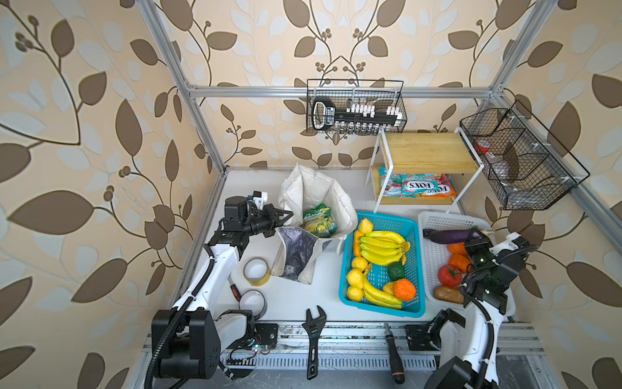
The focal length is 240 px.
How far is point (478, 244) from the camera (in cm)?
68.3
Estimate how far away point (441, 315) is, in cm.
68.4
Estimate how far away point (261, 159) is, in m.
1.235
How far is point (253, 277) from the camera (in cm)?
89.5
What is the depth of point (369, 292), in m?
0.794
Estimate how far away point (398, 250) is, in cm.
89.2
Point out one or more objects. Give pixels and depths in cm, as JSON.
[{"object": "white canvas tote bag", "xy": [324, 215], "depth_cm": 91.6}, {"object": "brown potato", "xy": [446, 293], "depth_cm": 78.8}, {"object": "orange mango", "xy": [357, 234], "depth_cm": 93.6}, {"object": "yellow tape roll", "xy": [262, 282], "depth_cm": 86.8}, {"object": "small red handled ratchet", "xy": [236, 292], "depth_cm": 83.7}, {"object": "black adjustable wrench", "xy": [313, 326], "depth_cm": 76.3}]
